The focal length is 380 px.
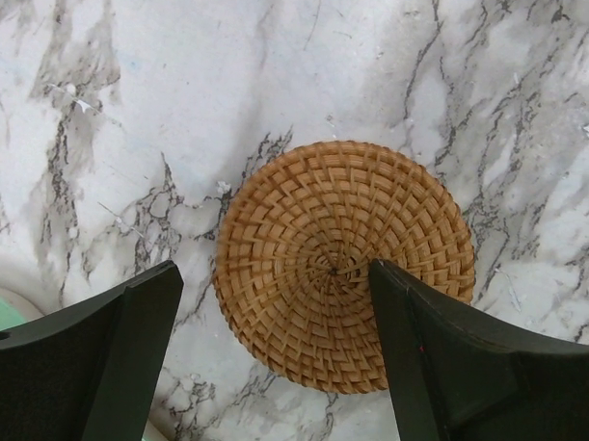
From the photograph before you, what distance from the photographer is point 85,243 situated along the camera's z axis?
18.0 cm

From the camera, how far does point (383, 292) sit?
131mm

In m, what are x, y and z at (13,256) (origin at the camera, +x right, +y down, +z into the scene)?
(-0.142, 0.018, 0.188)

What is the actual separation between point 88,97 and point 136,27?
0.038 m

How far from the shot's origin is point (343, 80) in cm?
15.0

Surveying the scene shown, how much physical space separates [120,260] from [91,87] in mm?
80

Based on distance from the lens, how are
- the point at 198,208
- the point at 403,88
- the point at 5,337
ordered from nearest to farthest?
1. the point at 5,337
2. the point at 403,88
3. the point at 198,208

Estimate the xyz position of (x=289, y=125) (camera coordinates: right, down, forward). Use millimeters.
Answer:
(-2, -39, 156)

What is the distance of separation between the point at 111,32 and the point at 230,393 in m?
0.172

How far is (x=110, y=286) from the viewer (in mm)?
181

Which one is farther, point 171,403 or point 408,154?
point 171,403

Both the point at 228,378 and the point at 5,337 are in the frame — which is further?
the point at 228,378

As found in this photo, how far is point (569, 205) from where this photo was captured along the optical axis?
0.143m

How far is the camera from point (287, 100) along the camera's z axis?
15.5 cm

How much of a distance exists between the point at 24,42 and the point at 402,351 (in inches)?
8.07

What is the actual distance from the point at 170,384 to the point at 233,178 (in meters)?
0.106

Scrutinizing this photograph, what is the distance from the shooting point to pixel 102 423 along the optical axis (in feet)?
0.287

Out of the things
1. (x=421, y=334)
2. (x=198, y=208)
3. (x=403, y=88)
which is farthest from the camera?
(x=198, y=208)

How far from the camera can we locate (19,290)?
190 mm

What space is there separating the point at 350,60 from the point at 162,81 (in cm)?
8.0

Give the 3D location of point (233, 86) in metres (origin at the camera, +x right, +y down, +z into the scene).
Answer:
(-0.025, -0.056, 0.158)

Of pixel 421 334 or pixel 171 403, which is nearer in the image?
pixel 421 334

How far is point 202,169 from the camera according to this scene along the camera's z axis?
165 mm
